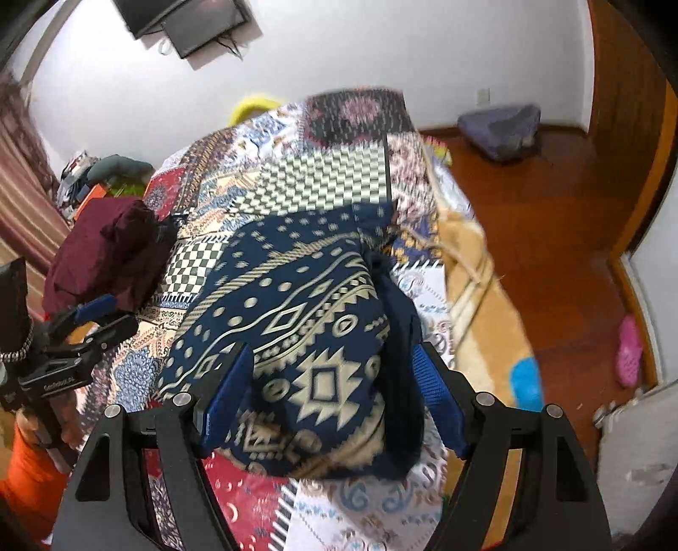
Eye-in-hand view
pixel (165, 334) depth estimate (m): 0.318
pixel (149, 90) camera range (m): 0.925
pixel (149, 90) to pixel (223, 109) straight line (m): 0.523
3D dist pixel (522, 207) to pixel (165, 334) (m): 1.223
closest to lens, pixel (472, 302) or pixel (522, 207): pixel (472, 302)
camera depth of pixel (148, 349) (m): 0.307
